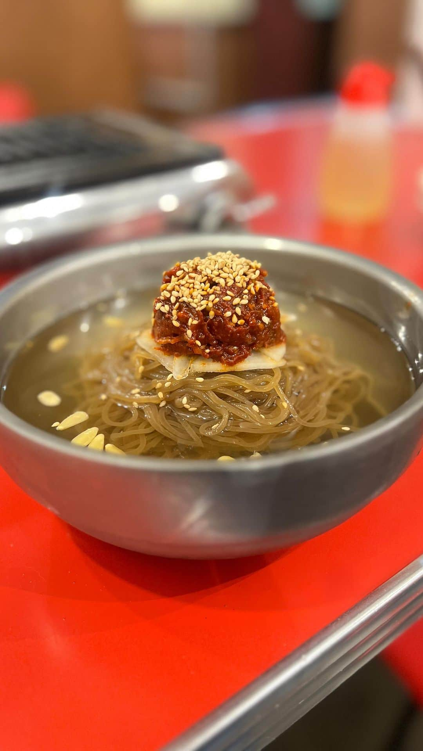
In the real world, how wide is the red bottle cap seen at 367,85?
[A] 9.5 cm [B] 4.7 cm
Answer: B
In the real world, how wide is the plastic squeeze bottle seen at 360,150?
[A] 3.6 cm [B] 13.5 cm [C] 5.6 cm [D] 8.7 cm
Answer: C
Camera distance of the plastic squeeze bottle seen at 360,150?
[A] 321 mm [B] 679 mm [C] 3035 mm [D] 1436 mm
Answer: B
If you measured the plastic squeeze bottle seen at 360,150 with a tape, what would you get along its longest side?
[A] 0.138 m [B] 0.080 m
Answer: A
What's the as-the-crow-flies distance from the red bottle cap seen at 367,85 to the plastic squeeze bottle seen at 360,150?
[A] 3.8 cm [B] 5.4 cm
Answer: B
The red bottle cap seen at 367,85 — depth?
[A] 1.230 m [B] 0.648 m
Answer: B
